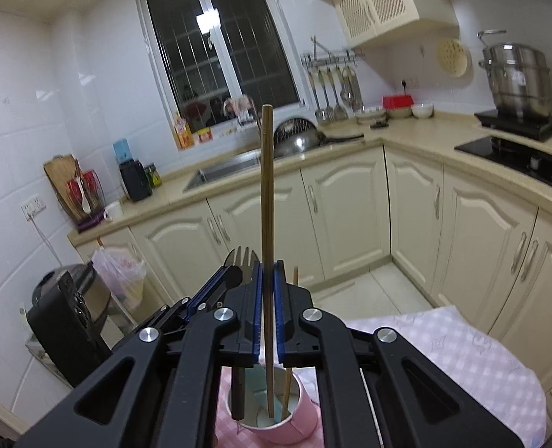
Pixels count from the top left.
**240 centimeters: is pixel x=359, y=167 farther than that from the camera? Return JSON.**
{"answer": false}

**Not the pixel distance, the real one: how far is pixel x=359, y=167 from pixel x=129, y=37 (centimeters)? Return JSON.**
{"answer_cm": 168}

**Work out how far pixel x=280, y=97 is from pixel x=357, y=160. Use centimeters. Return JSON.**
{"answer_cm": 80}

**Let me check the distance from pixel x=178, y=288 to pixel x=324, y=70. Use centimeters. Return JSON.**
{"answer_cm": 162}

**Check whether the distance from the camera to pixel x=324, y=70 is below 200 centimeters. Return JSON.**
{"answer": true}

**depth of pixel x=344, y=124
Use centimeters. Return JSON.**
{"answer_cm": 144}

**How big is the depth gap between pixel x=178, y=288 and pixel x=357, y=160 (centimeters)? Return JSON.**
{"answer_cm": 16}

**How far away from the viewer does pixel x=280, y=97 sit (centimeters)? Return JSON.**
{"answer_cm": 148}

